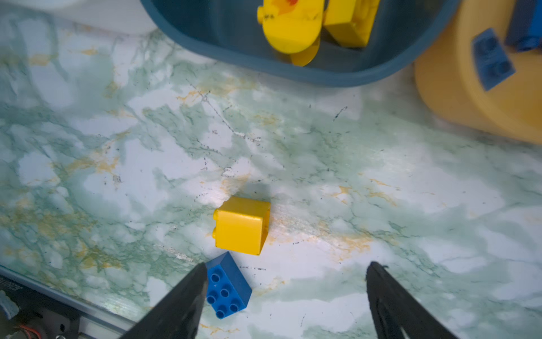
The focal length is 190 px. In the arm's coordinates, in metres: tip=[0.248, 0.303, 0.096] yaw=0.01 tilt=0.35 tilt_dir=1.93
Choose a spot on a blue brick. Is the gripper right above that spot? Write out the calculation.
Blue brick: at (228, 291)
Where the gripper would land: (293, 210)
Gap right in the picture ≈ -0.059 m
Gap up in the picture ≈ -0.068 m
Picture right, in the arm's axes = (cos(yaw), sin(yaw)) = (cos(0.01), sin(0.01)) = (1.000, 0.010)
Picture up, in the arm's axes = (-sin(yaw), cos(yaw)) = (-0.010, 1.000)
Move = gap right * picture right + gap up * picture up = -0.059 * (1.000, 0.010) + (-0.068) * (-0.010, 1.000) = (-0.058, -0.069) m
New position = tip + move = (0.248, 0.303) + (-0.058, -0.069) = (0.190, 0.234) m
Length of the move = sqrt((-0.058)^2 + (-0.069)^2) = 0.090 m
Lined up (within 0.02 m)? 0.090 >= 0.02, so no
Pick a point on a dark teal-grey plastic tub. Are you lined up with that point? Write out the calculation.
Dark teal-grey plastic tub: at (215, 27)
Where the gripper would land: (293, 210)
Gap right in the picture ≈ -0.063 m
Gap up in the picture ≈ 0.146 m
Picture right, in the arm's axes = (cos(yaw), sin(yaw)) = (cos(0.01), sin(0.01)) = (1.000, 0.010)
Picture up, in the arm's axes = (-sin(yaw), cos(yaw)) = (-0.010, 1.000)
Move = gap right * picture right + gap up * picture up = -0.063 * (1.000, 0.010) + 0.146 * (-0.010, 1.000) = (-0.064, 0.145) m
New position = tip + move = (0.248, 0.303) + (-0.064, 0.145) = (0.184, 0.448) m
Length of the move = sqrt((-0.064)^2 + 0.145^2) = 0.158 m
Lined up (within 0.02 m)? 0.158 >= 0.02, so no
